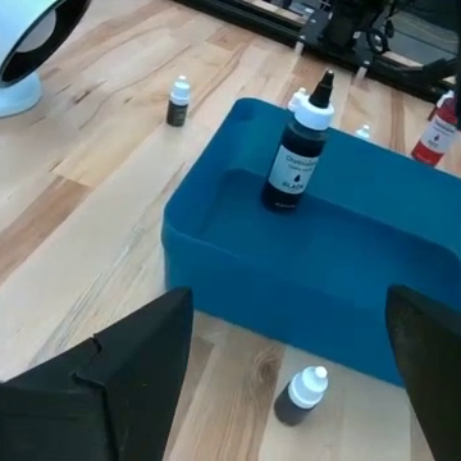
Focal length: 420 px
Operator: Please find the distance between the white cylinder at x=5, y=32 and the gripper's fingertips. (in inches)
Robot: Something like 11.9 in.
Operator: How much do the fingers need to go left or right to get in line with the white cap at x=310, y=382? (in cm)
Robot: Looks like 1.9 cm right.
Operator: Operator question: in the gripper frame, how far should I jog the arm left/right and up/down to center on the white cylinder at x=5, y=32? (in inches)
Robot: It's 7.3 in left and 3.6 in up in the gripper's frame.
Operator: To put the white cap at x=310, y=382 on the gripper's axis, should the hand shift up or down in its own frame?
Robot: For pointing at the white cap at x=310, y=382, the required vertical shift in the gripper's frame is down.
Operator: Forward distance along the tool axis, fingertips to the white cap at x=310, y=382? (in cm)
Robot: 8.3 cm more.
